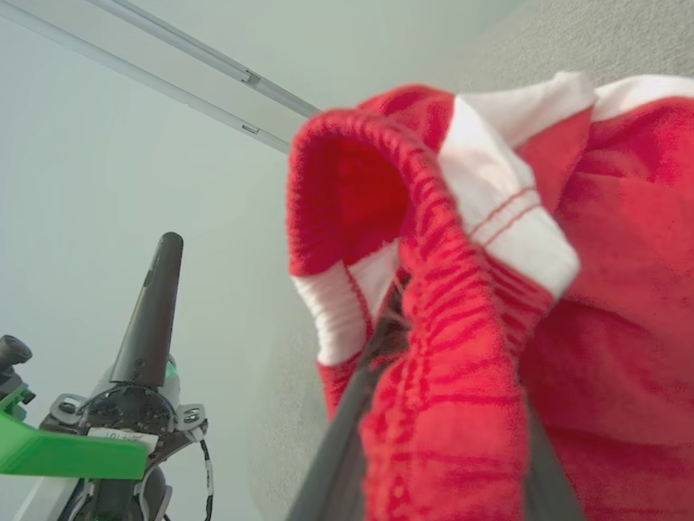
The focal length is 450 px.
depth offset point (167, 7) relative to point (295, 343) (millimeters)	533
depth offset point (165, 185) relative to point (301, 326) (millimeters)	560
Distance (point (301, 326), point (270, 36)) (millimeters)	730
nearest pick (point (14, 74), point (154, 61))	point (14, 74)
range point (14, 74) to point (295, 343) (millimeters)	787
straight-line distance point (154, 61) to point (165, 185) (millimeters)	292
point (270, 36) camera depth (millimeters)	956
